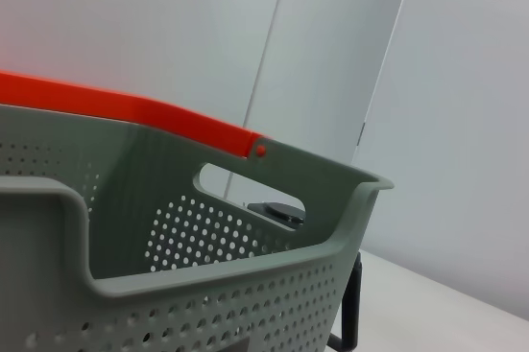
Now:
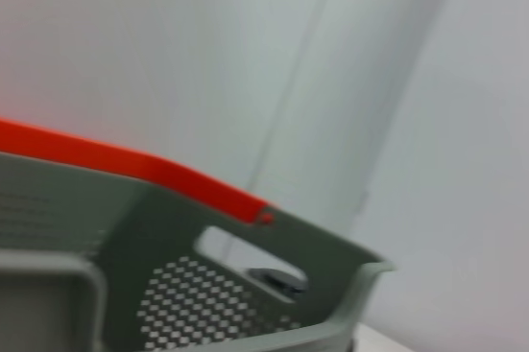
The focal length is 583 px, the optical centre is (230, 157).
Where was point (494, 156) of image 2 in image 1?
[492, 76]
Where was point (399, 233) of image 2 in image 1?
[400, 162]
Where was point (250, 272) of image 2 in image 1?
[251, 207]
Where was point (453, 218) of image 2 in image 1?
[453, 142]
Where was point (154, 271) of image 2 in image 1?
[155, 212]
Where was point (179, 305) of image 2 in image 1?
[183, 243]
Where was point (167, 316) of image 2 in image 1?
[173, 255]
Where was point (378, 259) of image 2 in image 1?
[375, 179]
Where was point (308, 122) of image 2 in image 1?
[300, 55]
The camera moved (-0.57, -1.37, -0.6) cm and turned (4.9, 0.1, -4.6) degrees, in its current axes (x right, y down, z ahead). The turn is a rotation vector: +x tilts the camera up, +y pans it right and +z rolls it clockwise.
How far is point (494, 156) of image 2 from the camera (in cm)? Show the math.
In image 1: (492, 76)
Lens distortion: small
Corrected for the turn = (492, 76) rotated by (-4.9, -0.1, 4.6) degrees = (493, 147)
Disparity in y = 147 - 156 = -9 px, too small to triangulate
Depth by eye ≈ 92.6 cm
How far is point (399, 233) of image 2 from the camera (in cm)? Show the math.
In image 1: (400, 162)
Lens distortion: small
Corrected for the turn = (400, 162) rotated by (-4.9, -0.1, 4.6) degrees = (397, 226)
Disparity in y = 226 - 233 = -7 px, too small to triangulate
Depth by eye ≈ 99.2 cm
